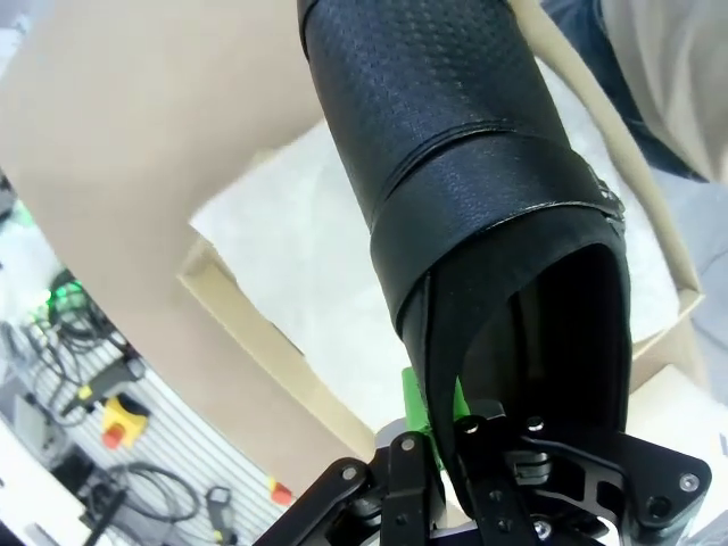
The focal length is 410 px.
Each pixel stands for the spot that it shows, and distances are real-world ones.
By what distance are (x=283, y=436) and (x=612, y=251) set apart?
0.522 m

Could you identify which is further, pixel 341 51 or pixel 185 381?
pixel 185 381

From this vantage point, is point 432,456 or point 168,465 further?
point 168,465

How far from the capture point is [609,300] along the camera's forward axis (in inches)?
4.05

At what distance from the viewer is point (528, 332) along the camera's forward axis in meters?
0.132

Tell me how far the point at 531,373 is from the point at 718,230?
172.8 centimetres

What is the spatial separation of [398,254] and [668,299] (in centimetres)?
36.0

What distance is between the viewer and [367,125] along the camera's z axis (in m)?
0.109

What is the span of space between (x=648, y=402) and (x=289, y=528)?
55.1 cm

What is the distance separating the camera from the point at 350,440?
49.4 cm

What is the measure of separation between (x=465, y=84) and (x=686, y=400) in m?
0.562

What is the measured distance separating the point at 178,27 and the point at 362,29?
38.4 centimetres

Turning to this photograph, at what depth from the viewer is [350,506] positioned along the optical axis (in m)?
0.095

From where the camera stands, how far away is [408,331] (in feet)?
0.337

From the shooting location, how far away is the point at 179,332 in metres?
0.488

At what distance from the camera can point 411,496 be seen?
0.281 ft

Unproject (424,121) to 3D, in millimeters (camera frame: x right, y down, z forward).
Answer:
(15, -41, 100)

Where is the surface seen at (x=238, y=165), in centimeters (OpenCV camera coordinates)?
(-13.5, -12.0, 40.9)

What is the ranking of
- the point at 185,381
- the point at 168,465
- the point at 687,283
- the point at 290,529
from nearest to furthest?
the point at 290,529, the point at 687,283, the point at 185,381, the point at 168,465

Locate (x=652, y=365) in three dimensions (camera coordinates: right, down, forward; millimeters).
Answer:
(384, 115, 455)

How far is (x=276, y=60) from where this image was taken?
0.368 m

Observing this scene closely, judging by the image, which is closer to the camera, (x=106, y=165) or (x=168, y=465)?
(x=106, y=165)

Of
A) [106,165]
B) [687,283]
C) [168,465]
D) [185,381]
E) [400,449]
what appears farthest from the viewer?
[168,465]
